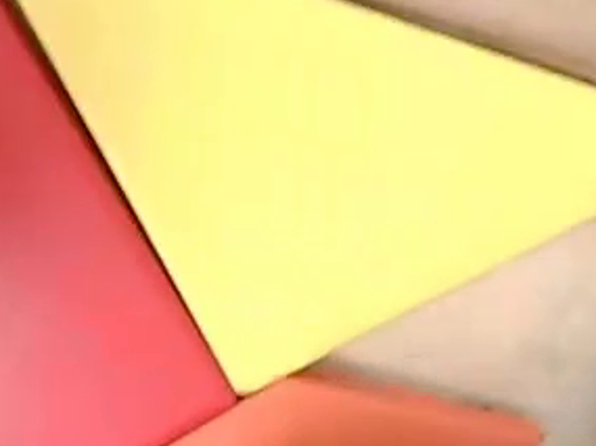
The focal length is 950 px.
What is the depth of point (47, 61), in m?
0.115
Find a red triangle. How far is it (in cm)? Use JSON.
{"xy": [28, 357], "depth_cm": 12.1}
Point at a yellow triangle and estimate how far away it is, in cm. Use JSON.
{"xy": [325, 160], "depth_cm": 11.6}
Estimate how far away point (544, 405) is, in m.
0.130
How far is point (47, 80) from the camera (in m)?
0.114
